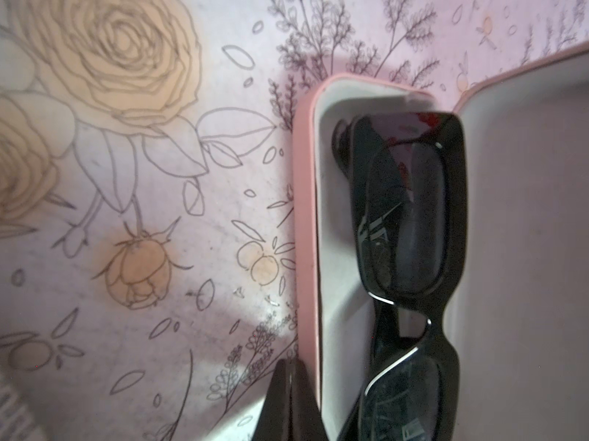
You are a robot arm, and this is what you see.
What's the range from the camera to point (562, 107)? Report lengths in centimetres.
Its depth is about 7.8 cm.
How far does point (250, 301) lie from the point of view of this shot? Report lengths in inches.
The camera is 3.5 in from point (250, 301).
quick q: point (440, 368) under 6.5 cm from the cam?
nope
